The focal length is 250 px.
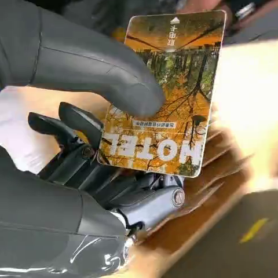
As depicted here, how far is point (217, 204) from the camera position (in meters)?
0.32

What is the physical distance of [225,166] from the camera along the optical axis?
1.181 feet

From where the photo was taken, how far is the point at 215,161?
37.6cm

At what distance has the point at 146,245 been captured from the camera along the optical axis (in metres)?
0.28

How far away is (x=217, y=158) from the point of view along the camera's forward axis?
0.38 meters

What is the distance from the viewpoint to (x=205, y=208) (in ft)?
1.02

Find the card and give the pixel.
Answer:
(168, 93)

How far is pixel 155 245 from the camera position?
27.9cm

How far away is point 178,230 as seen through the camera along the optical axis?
29.0 centimetres
